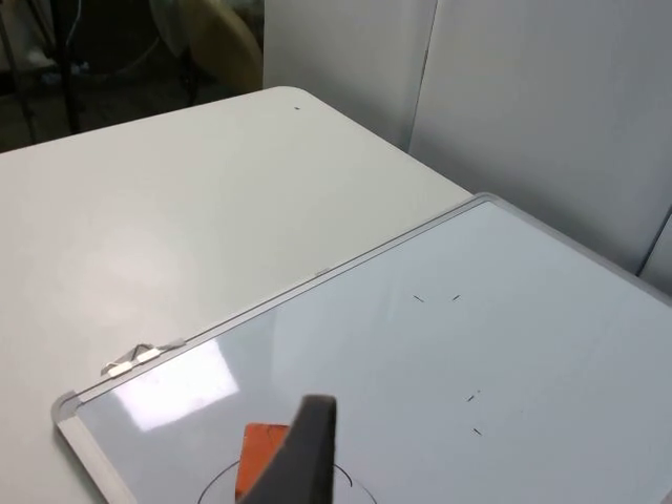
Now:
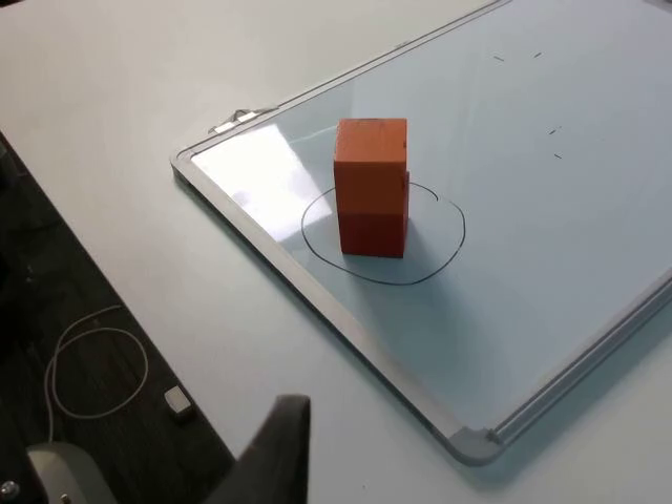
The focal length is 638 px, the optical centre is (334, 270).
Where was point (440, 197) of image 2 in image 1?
[354, 482]
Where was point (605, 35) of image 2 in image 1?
[520, 278]
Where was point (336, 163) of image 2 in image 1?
[238, 492]
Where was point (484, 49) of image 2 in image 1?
[404, 285]
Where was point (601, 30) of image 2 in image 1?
[516, 273]
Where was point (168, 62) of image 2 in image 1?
[69, 272]
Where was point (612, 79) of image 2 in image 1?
[528, 333]
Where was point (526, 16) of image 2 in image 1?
[445, 248]
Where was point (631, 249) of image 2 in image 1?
out of view
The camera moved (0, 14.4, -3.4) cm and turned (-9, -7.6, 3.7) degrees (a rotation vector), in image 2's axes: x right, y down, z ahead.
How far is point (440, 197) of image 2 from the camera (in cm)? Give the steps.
Same point in image 1: (354, 482)
Lens distortion: small
With the camera's turn undone = (354, 482) rotated by (9, 7.6, -3.7) degrees = (447, 373)
Parallax in y = 373 - 197 = 176 px
Pixels from centre = 373 - 270 = 103 px
Depth = (focal length · move down - pixels from centre · move ahead) / parallax = (638 · 14.4 - 103 · (-3.4)) / 176 = (9187.2 - (-350.2)) / 176 = 9537.4 / 176 = 54.2 cm
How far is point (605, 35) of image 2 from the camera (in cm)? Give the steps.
Same point in image 1: (520, 278)
Lens distortion: small
With the camera's turn undone = (520, 278) rotated by (9, 7.6, -3.7) degrees = (616, 159)
Parallax in y = 159 - 35 = 124 px
Pixels from centre = 159 - 270 = -111 px
Depth = (focal length · move down - pixels from centre · move ahead) / parallax = (638 · 14.4 - (-111) · (-3.4)) / 124 = (9187.2 - 377.4) / 124 = 8809.8 / 124 = 71.0 cm
